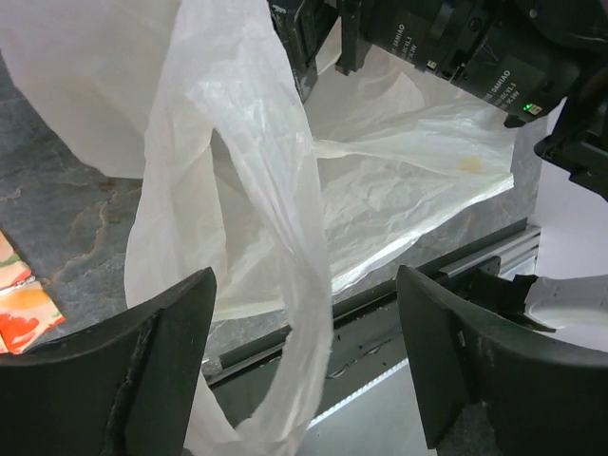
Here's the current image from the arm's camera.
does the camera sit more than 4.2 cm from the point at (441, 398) Yes
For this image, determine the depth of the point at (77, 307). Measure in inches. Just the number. 11.1
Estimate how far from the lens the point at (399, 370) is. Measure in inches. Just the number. 23.3
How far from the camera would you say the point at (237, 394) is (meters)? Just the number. 0.399
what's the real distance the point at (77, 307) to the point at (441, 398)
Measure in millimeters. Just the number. 281
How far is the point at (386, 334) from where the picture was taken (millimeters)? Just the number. 547
